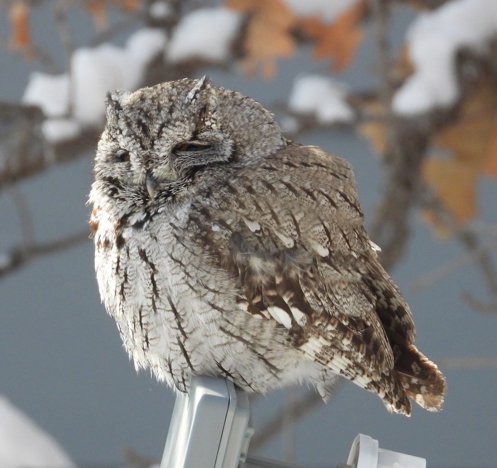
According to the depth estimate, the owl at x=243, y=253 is 40.2 cm from the camera.
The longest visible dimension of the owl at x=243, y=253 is 20.0 cm.
